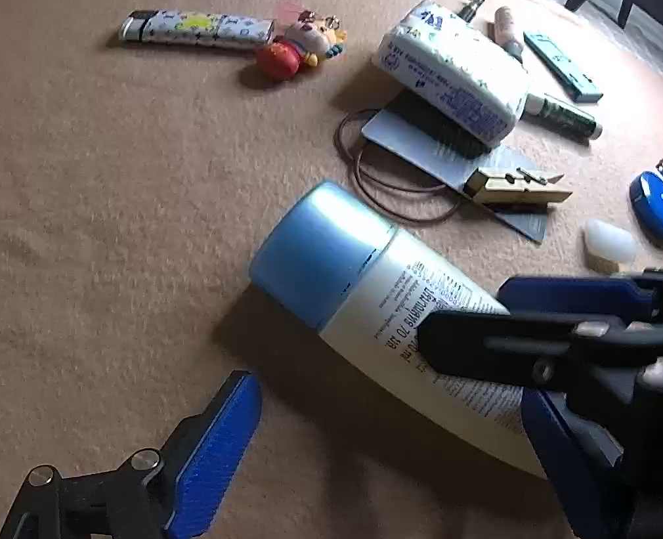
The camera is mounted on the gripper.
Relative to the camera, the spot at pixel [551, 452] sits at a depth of 77 millimeters.
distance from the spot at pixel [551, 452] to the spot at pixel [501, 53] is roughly 195 millimeters
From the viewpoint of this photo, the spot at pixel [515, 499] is 124 millimeters away.
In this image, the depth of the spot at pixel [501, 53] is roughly 182 millimeters.
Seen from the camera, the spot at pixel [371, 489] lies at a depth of 119 millimeters.
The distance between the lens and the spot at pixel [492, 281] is 160 millimeters.
